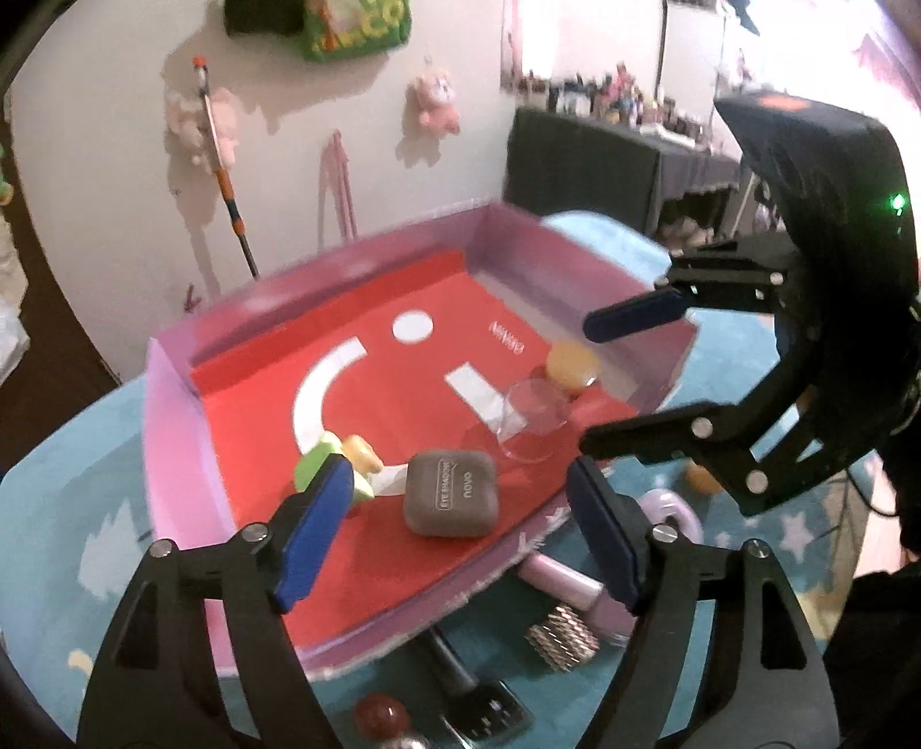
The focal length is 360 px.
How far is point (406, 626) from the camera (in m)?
0.114
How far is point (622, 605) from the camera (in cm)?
13.0
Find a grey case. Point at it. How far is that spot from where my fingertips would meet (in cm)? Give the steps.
Where the fingertips would meet: pixel (456, 460), depth: about 13.1 cm
Grey case: pixel (451, 494), depth: about 17.1 cm
Ahead = object depth - fingertip depth = 17.1 - 13.1 = 4.0 cm
Right of the fingertips: about -0.3 cm
Down from the fingertips: about 2.9 cm
Distance = sqrt(ahead^2 + right^2 + down^2) = sqrt(4.0^2 + (-0.3)^2 + 2.9^2) = 4.9 cm
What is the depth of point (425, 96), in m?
0.924
